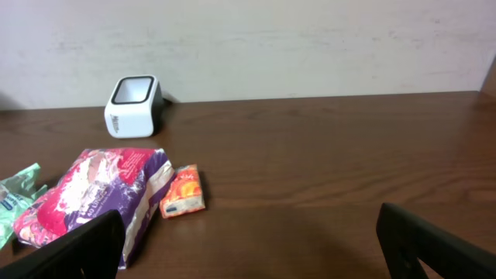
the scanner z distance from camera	45.4 centimeters
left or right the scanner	Left
